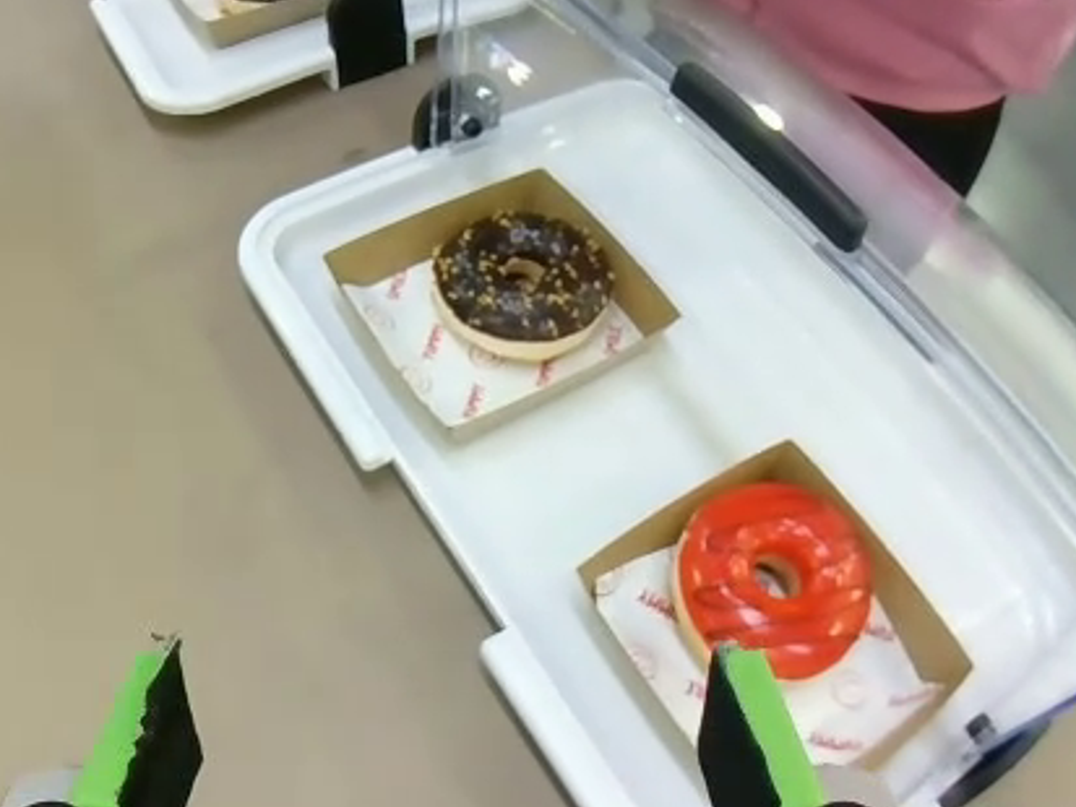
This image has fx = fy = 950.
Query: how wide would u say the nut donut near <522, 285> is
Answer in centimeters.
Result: Approx. 9.0cm
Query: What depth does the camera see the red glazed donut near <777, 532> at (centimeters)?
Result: Approx. 39.8cm
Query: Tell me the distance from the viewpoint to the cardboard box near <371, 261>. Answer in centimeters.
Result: Approx. 50.7cm
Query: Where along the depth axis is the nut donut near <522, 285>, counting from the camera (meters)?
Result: Approx. 0.486m
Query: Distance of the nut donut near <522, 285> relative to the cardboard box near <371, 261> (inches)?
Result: Approx. 3.3in
